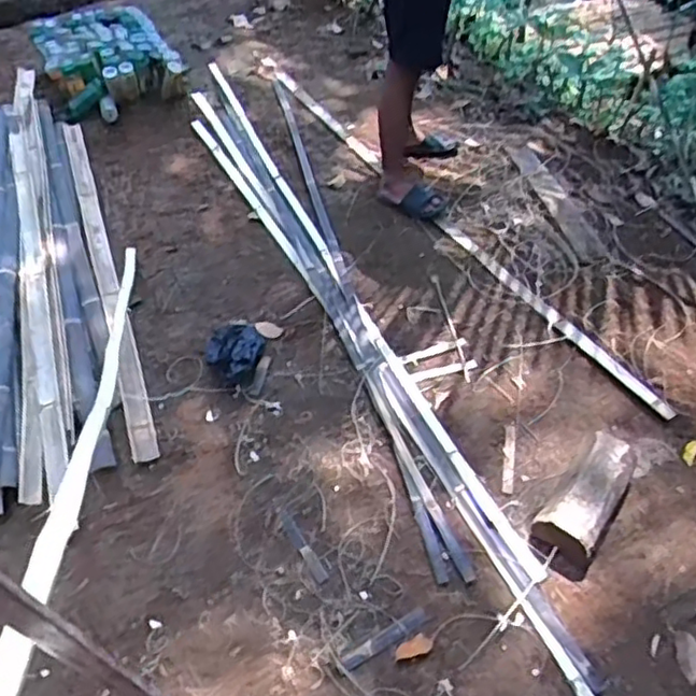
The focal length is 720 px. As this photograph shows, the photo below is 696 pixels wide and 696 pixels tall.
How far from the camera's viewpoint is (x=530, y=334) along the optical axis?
207.4 centimetres

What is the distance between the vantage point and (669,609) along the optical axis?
1.49 meters

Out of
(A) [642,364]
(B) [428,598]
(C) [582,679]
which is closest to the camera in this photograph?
(C) [582,679]

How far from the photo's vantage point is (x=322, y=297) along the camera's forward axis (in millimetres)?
2174

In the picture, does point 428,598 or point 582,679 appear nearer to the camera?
point 582,679

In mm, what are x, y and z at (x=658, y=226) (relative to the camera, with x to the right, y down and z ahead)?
(1018, -398, 2358)

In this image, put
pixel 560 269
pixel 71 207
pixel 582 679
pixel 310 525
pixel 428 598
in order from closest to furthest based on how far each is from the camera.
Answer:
pixel 582 679 → pixel 428 598 → pixel 310 525 → pixel 560 269 → pixel 71 207

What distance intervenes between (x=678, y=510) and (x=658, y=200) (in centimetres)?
128.6

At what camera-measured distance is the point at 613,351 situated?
1.99 meters

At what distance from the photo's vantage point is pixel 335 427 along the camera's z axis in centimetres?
188.3

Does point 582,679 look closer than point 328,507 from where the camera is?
Yes

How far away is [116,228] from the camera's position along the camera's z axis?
246.8cm

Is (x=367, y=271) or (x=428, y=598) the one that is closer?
(x=428, y=598)

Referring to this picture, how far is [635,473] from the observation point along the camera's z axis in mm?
1698

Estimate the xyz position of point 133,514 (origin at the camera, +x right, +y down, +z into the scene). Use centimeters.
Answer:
(-51.7, 40.3, 173.9)

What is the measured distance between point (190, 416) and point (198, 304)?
452 millimetres

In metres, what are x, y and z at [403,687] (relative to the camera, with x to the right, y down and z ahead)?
(0.112, 0.680, 1.444)

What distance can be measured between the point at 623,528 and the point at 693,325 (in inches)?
27.44

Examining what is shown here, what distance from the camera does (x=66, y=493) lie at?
77.4 cm

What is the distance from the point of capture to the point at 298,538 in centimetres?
167.8

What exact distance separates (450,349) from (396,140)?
881 mm

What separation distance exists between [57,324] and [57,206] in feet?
1.90

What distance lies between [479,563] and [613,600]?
0.28 metres
